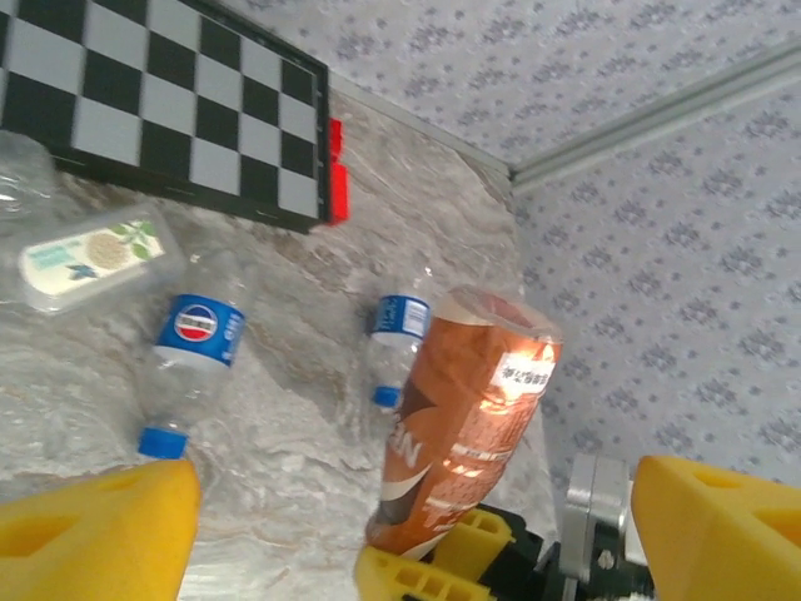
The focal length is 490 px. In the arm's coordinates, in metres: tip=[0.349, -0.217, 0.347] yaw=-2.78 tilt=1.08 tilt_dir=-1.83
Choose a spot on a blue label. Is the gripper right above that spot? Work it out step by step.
Blue label: at (204, 326)
Spot straight below the gripper: (35, 483)
Error right in the picture: about 0.068 m
Error up in the picture: about 0.106 m
Picture right, in the arm's axes = (cos(yaw), sin(yaw)) = (cos(-2.78), sin(-2.78)) = (-0.935, -0.354)
Picture up, in the arm's axes = (-sin(yaw), cos(yaw)) = (0.354, -0.935)
Move = error right * picture right + error up * picture up = 0.068 * (-0.935, -0.354) + 0.106 * (0.354, -0.935) = (-0.026, -0.123) m
Target = tip + move = (0.349, -0.217) + (-0.026, -0.123) = (0.323, -0.340) m
Distance to move = sqrt((-0.026)^2 + (-0.123)^2) = 0.126 m
Lined up (within 0.02 m)? 0.126 >= 0.02, so no
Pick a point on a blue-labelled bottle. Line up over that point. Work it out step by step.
Blue-labelled bottle: at (182, 378)
Spot straight below the gripper: (35, 483)
Error right in the picture: about 0.062 m
Error up in the picture: about 0.068 m
Picture right, in the arm's axes = (cos(yaw), sin(yaw)) = (cos(-2.78), sin(-2.78)) = (-0.935, -0.354)
Picture up, in the arm's axes = (-sin(yaw), cos(yaw)) = (0.354, -0.935)
Move = error right * picture right + error up * picture up = 0.062 * (-0.935, -0.354) + 0.068 * (0.354, -0.935) = (-0.034, -0.086) m
Target = tip + move = (0.349, -0.217) + (-0.034, -0.086) = (0.315, -0.303) m
Distance to move = sqrt((-0.034)^2 + (-0.086)^2) = 0.092 m
Lined up before moving (within 0.02 m)? 0.092 >= 0.02, so no
